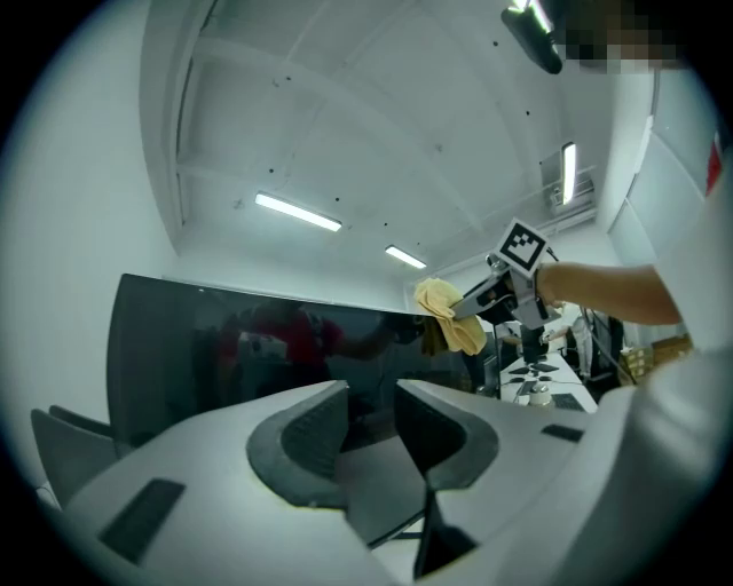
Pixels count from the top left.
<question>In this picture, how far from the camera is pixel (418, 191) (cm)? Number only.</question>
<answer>255.7</answer>
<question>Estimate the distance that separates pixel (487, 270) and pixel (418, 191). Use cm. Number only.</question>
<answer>246.1</answer>
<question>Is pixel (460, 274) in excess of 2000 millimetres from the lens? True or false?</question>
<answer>true</answer>
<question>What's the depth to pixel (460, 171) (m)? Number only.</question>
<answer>2.124</answer>
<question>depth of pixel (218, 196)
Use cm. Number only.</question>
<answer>206.9</answer>
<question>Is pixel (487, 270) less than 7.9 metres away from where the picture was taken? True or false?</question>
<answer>true</answer>
